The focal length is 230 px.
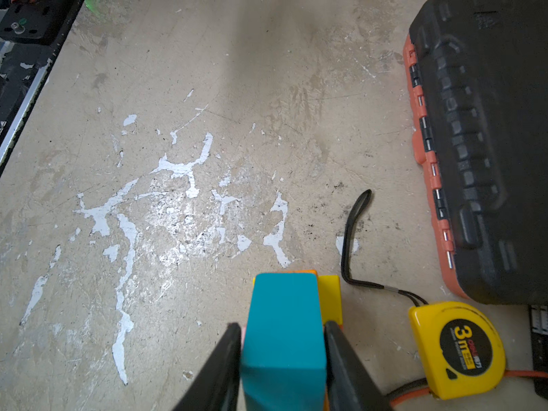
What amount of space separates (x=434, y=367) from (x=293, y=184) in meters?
0.177

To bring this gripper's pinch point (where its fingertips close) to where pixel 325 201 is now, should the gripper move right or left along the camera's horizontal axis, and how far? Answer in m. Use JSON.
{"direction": "right", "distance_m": 0.050}

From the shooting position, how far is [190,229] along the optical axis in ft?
0.759

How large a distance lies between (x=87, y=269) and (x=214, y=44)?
278 millimetres

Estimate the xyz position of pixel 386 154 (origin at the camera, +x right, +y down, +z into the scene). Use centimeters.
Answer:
(11.8, -5.0, 23.8)

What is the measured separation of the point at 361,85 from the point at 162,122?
232 mm

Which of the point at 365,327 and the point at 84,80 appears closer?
the point at 365,327

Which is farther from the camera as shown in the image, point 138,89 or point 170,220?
point 138,89

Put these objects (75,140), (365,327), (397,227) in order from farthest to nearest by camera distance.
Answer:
(75,140)
(397,227)
(365,327)

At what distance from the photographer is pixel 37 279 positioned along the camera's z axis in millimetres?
230

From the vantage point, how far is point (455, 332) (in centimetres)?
16.8

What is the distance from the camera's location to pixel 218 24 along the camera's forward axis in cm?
30.4

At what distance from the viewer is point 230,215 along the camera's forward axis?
23.2 cm

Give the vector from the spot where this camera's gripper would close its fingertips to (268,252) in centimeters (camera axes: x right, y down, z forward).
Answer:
(-0.7, -0.8, 12.5)

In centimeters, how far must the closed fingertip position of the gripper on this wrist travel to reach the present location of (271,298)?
1.4

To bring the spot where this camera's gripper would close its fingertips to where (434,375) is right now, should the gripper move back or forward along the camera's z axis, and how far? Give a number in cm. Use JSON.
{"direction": "forward", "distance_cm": 6.9}

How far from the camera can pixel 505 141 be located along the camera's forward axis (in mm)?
171

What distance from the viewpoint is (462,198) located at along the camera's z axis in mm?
169

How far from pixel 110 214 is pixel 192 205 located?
0.279 feet

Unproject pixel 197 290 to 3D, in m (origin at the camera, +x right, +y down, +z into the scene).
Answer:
(-0.070, 0.073, 0.215)

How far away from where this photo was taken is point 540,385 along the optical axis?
17.1 cm

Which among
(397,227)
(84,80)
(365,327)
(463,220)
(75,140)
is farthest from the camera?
(84,80)

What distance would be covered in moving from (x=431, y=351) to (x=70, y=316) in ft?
1.006

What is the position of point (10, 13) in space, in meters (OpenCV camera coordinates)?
(-0.348, -0.238, 0.316)

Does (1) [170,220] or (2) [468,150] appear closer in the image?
(2) [468,150]

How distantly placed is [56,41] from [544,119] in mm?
538

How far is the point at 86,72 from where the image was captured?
0.975 feet
